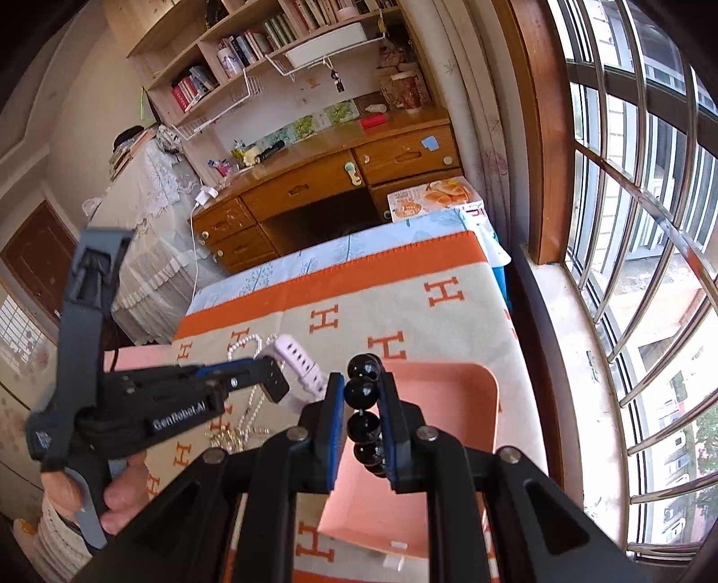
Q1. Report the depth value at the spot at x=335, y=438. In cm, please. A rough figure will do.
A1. 8 cm

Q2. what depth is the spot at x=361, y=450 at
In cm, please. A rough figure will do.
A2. 12 cm

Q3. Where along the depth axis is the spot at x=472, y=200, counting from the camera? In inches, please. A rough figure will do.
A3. 24 in

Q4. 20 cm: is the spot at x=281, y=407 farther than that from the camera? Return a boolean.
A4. true

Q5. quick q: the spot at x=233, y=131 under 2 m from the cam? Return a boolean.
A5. true

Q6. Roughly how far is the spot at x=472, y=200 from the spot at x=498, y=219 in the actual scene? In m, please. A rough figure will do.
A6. 0.36 m

